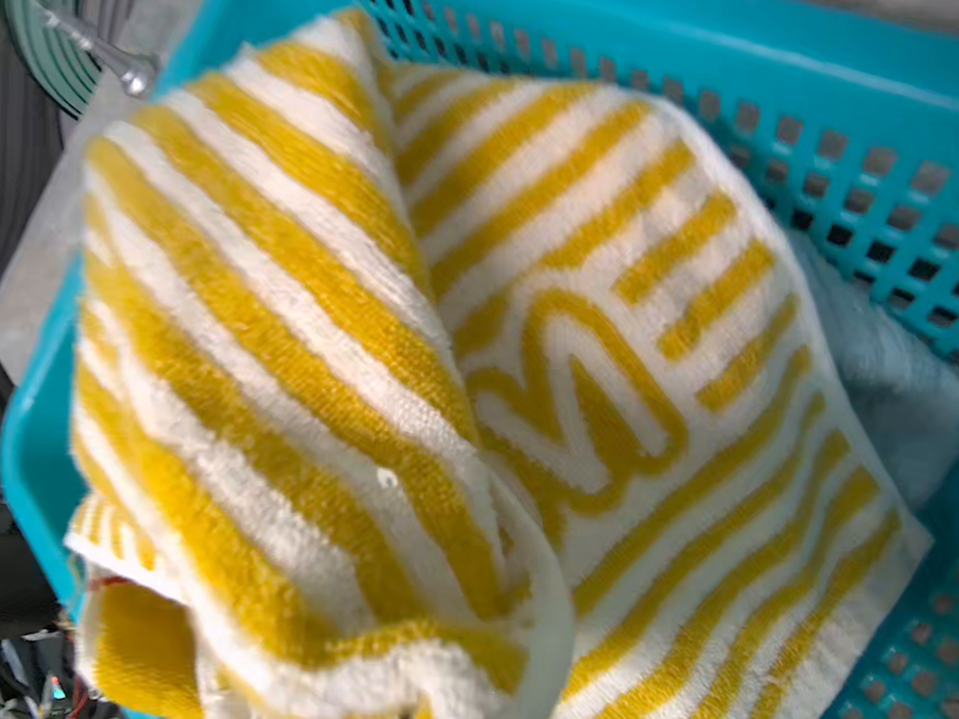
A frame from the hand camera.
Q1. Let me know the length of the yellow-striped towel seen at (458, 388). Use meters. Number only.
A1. 0.242

